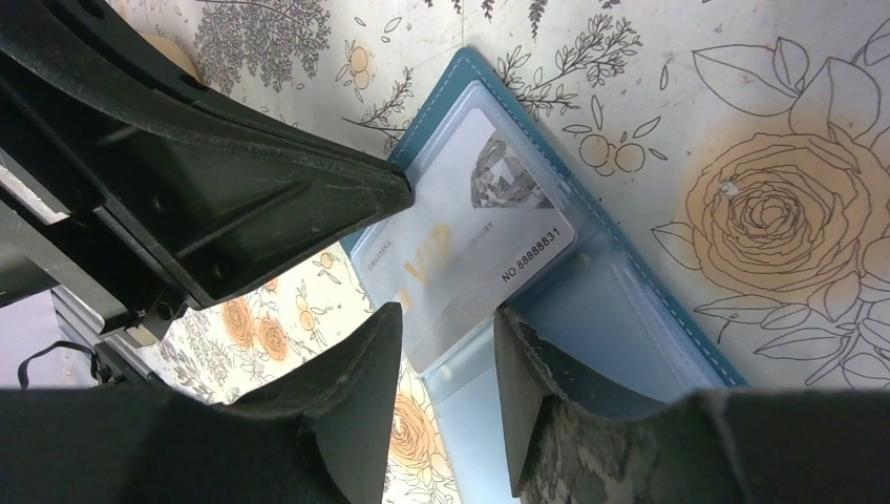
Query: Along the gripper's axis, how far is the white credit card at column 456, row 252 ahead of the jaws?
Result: 19 mm.
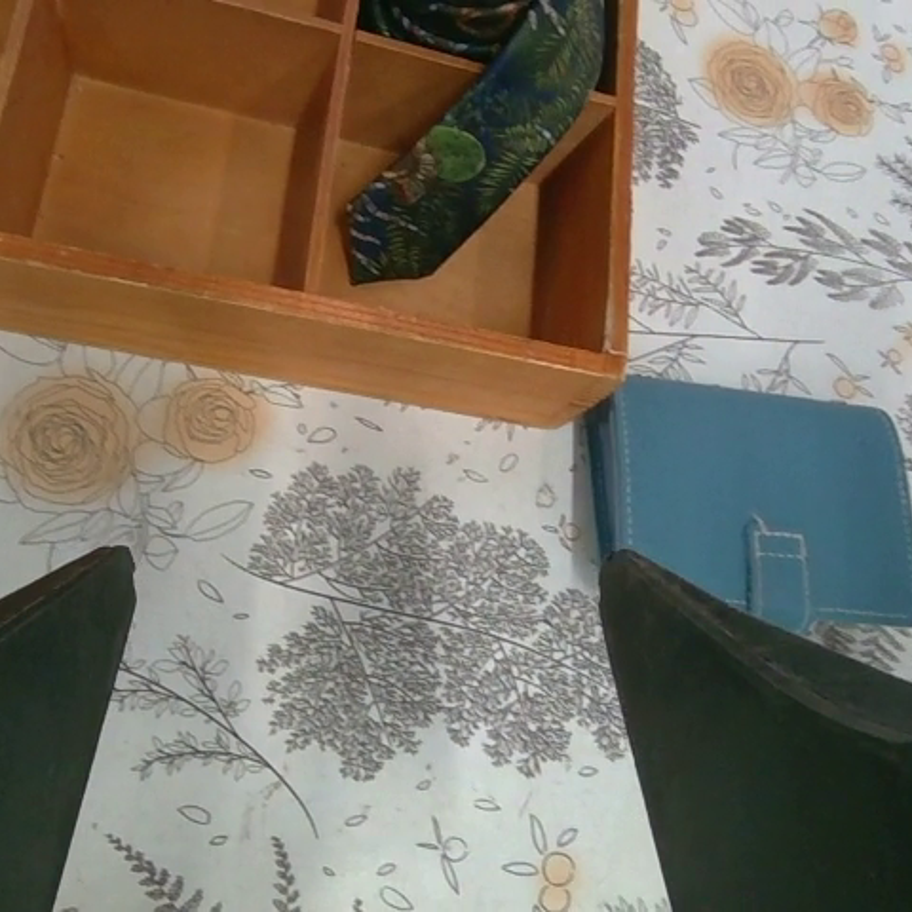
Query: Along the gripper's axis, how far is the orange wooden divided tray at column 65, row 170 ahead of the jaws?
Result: 147 mm.
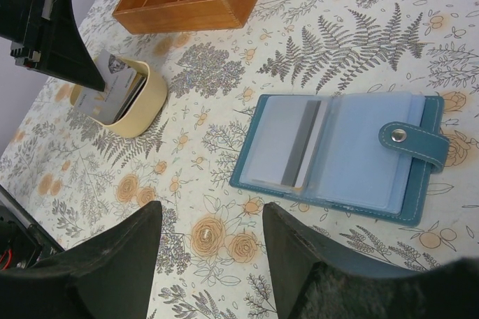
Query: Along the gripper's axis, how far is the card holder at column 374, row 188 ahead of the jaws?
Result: 49 mm.
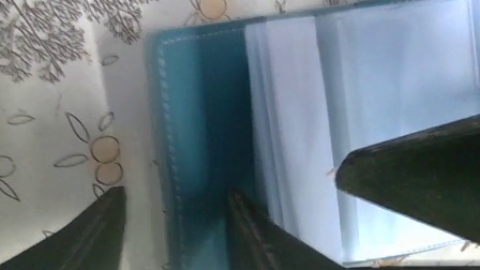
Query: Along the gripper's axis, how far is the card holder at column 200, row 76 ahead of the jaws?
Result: 25 mm.
